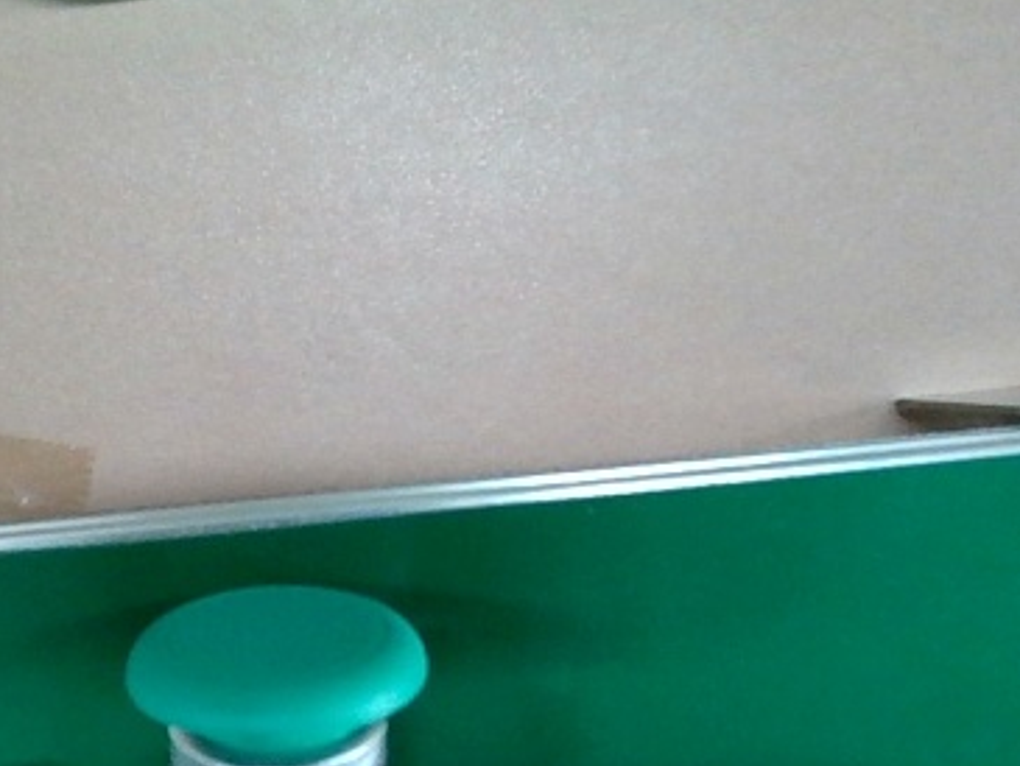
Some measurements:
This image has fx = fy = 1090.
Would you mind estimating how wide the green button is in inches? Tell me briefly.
The estimated width of the green button is 1.5 in.
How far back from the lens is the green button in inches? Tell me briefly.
From where the picture was taken, the green button is about 5.4 in away.
